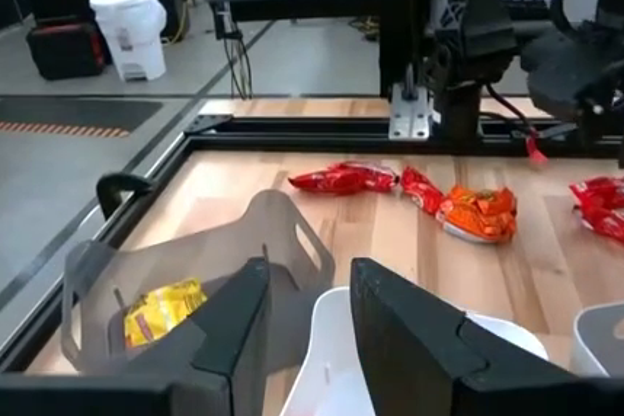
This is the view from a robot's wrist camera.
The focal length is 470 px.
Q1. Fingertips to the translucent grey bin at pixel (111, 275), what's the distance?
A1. It measures 0.349 metres.

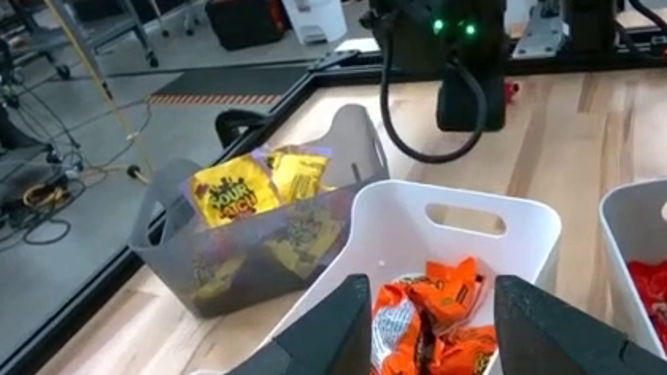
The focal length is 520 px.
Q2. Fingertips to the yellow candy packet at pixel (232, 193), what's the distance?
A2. It measures 0.335 metres.

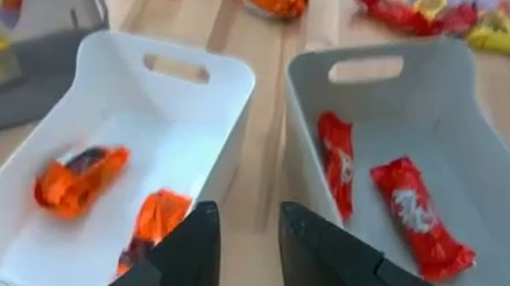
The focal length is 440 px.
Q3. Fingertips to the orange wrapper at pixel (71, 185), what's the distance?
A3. It measures 0.221 metres.

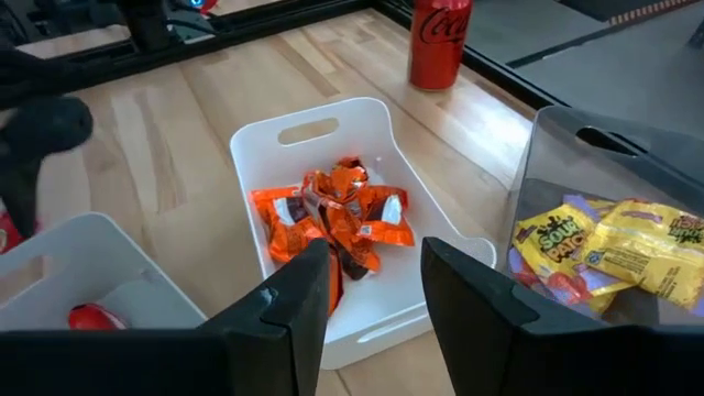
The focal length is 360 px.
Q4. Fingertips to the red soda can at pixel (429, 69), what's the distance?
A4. It measures 0.383 metres.

